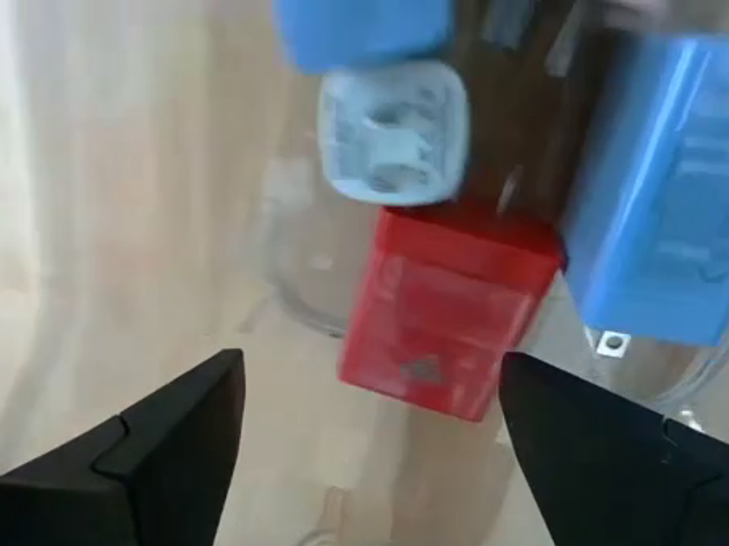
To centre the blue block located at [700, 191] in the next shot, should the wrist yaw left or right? right
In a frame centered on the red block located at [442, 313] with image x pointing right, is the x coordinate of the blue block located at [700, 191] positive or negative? positive
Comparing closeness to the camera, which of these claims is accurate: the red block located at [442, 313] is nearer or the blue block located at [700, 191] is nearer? the blue block is nearer
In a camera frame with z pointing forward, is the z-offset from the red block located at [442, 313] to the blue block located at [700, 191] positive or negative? negative
